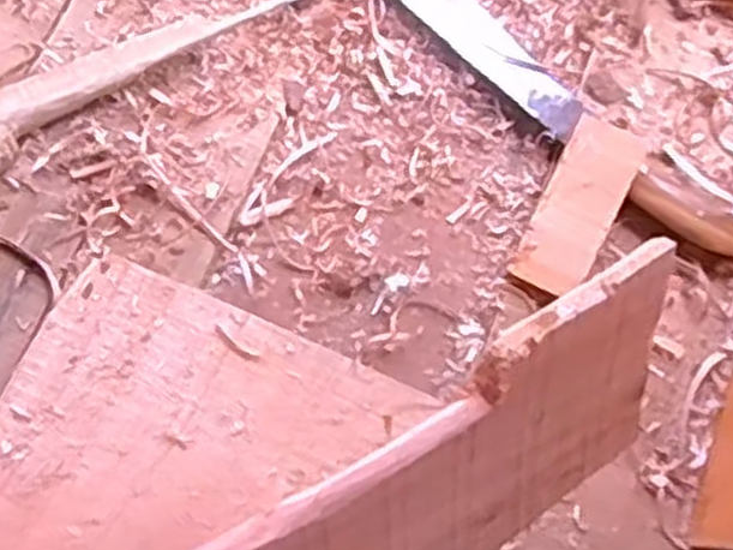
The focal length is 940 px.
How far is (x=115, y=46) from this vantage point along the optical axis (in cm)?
62.6

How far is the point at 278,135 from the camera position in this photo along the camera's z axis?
64.7 centimetres

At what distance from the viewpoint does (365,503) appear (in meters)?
0.35

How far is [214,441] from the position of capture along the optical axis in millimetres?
434

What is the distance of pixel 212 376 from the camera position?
447 mm

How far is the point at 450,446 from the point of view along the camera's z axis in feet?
1.22

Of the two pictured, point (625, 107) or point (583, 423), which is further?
point (625, 107)

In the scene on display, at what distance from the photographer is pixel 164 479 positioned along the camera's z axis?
1.378 feet

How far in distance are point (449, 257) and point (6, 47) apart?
342mm

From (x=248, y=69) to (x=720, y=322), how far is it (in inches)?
13.96

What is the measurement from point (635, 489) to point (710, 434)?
0.201ft

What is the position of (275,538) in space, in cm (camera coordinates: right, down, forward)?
(-3.2, 8.6, 32.4)

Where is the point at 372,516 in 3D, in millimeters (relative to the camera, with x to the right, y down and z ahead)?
(0, 86, 358)

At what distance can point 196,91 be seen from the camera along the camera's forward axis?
0.64 m

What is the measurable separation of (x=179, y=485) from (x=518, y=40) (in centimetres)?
42.3

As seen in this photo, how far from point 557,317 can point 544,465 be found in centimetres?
8.4

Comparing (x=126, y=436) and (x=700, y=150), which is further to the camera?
(x=700, y=150)

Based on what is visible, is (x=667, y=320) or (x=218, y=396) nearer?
(x=218, y=396)

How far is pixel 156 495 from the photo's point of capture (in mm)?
417

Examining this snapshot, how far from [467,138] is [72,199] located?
27.7 centimetres

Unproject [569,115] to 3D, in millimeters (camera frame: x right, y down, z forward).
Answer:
(136, -111, 668)
